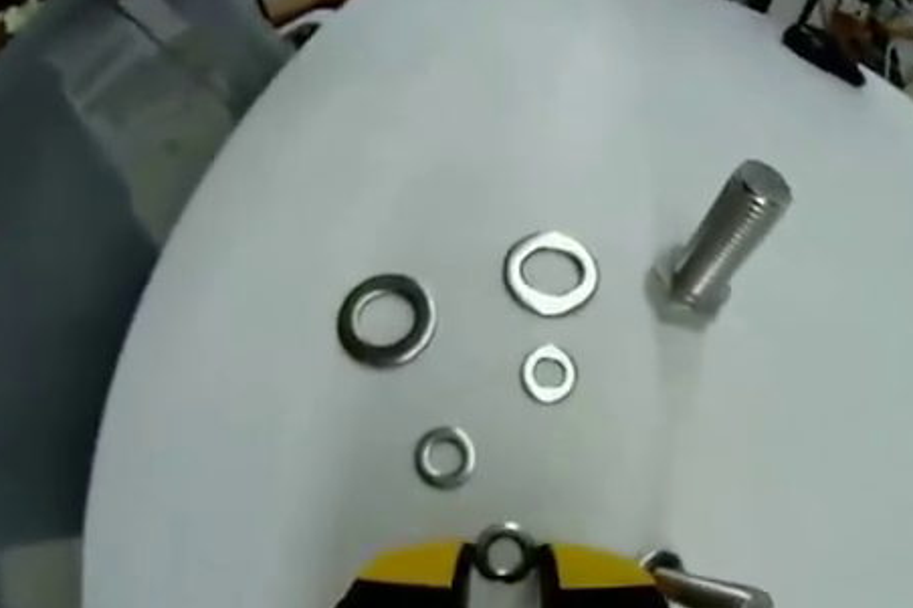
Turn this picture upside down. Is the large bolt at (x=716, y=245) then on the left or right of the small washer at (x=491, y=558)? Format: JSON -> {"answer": "left"}
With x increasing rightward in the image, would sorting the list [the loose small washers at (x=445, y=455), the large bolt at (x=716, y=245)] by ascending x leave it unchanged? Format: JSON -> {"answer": "yes"}
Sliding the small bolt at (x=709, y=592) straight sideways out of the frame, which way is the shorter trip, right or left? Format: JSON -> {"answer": "right"}
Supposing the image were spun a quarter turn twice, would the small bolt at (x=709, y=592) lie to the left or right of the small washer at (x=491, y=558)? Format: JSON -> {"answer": "left"}
